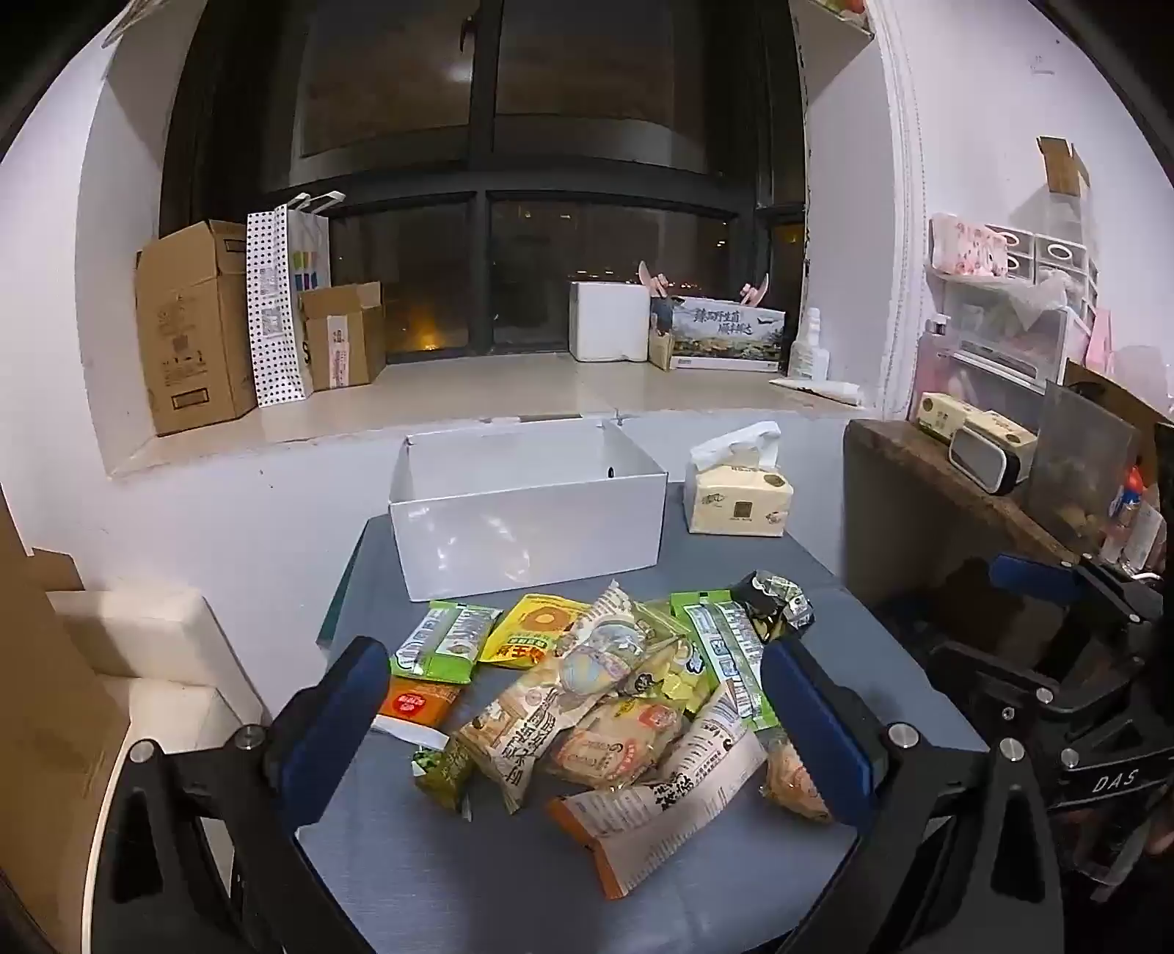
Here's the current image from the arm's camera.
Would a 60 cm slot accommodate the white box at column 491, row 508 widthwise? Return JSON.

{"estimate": true}

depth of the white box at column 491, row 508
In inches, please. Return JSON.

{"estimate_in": 16.9}

